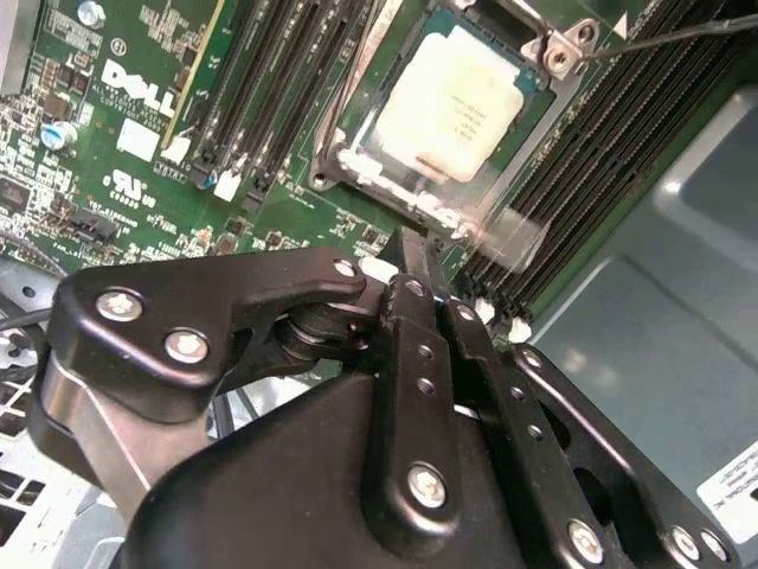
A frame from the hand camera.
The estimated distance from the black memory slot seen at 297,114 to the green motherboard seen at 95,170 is 0.084 metres.
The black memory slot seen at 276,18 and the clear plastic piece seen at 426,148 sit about 0.069 metres from each other.
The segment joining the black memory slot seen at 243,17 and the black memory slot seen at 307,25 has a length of 0.021 metres.
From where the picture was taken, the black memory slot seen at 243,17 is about 0.157 metres away.
